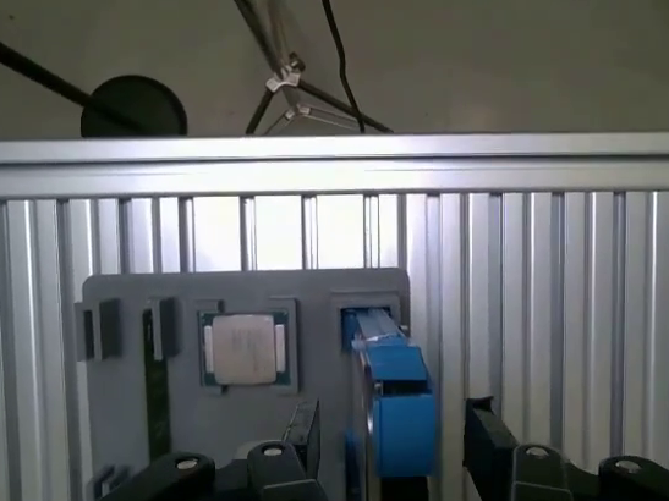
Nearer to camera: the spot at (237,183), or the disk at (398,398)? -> The disk at (398,398).
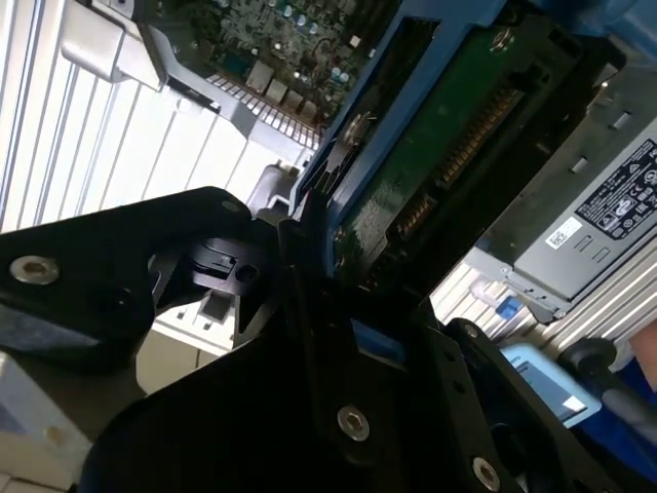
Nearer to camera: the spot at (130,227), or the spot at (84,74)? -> The spot at (130,227).
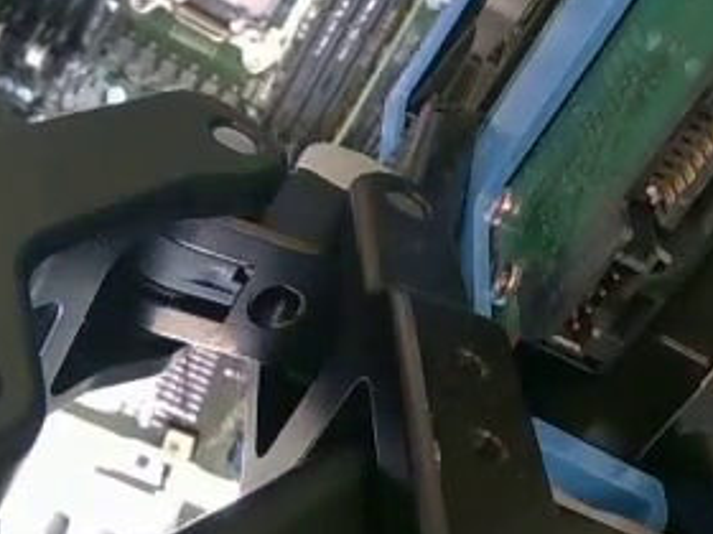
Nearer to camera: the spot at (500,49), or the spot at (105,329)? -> The spot at (105,329).
